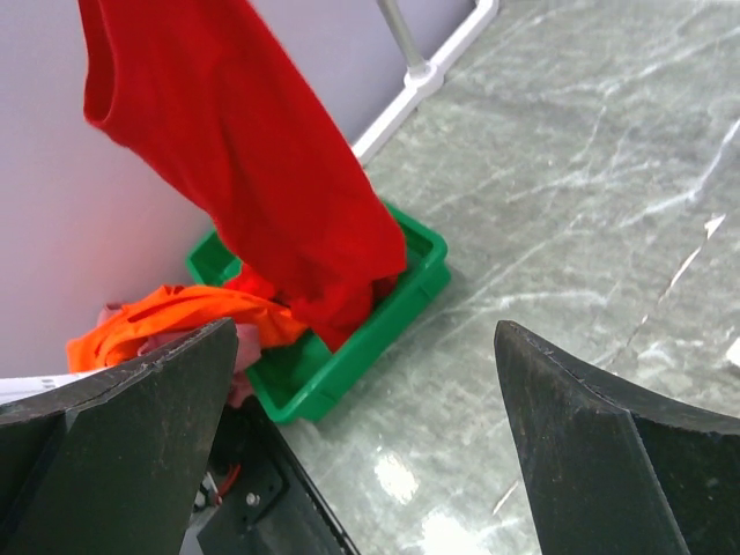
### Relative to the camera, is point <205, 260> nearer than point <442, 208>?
no

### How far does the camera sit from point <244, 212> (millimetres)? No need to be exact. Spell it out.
three hundred sixty-two millimetres

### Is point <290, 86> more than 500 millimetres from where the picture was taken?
no

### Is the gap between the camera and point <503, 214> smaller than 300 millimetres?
no

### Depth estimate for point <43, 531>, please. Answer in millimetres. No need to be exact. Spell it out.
seventy millimetres

